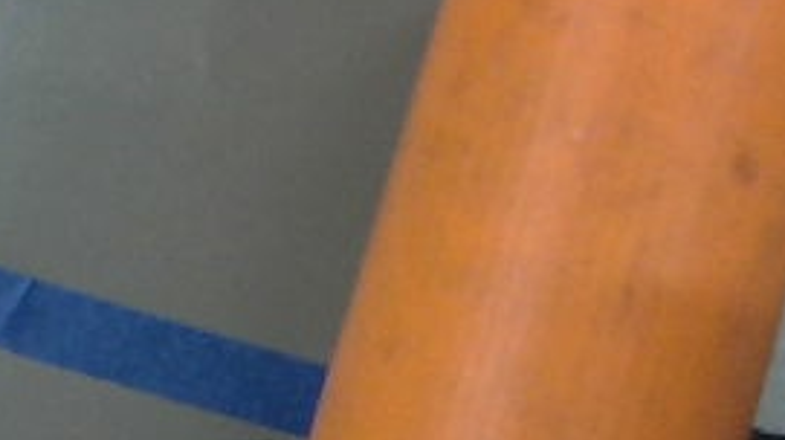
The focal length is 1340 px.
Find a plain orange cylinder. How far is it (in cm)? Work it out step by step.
Location: (598, 204)
Edge pixels: (375, 231), (771, 342)
Apparent span = √((771 − 375)² + (342 − 231)²) = 411 px
Real span ≈ 4.3 cm
Depth = focal length × real span / apparent span = 1340 × 4.3 / 411 = 14.0 cm
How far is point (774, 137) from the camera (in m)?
0.135
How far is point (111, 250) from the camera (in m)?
0.182
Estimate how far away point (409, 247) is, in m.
0.142
